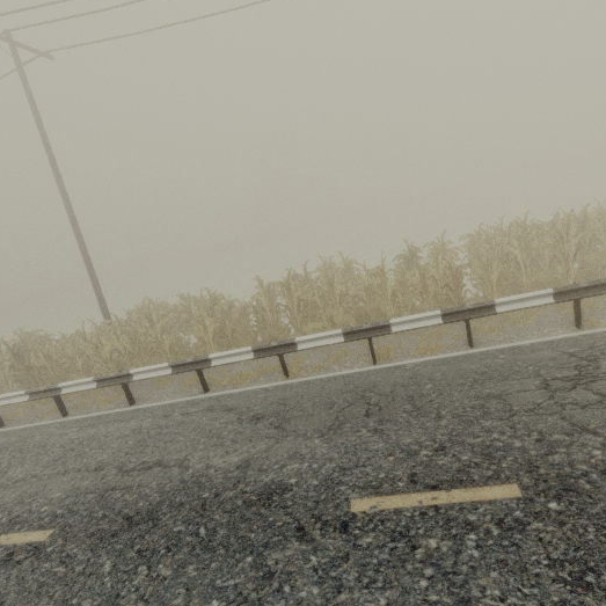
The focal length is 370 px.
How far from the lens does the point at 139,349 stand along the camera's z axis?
11.1 metres

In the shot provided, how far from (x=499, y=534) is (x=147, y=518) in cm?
415

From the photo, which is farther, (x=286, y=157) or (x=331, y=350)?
(x=286, y=157)

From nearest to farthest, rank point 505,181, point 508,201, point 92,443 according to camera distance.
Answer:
point 92,443 → point 508,201 → point 505,181

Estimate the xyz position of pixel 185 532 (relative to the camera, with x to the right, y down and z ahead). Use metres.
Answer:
(-1.36, 2.70, 4.43)

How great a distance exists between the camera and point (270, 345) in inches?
312

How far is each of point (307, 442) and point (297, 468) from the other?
1.84 ft

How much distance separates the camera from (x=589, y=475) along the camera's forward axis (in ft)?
11.7

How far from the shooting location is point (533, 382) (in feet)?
17.5

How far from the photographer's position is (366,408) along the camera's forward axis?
5.94 meters

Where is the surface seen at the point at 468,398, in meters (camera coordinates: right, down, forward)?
(2.51, 1.43, 5.42)

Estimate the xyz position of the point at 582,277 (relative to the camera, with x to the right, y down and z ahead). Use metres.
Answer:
(7.34, -0.67, 9.28)

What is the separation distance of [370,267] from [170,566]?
58.8 ft

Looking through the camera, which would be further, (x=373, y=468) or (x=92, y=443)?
(x=92, y=443)

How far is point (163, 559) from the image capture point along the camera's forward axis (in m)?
4.15

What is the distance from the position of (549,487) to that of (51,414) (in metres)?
11.6

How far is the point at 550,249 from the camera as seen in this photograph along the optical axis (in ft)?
37.7

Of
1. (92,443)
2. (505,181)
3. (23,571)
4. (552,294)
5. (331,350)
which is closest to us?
(23,571)

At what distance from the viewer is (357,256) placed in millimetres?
26044

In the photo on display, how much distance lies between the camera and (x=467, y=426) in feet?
15.7

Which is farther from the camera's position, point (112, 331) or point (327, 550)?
point (112, 331)
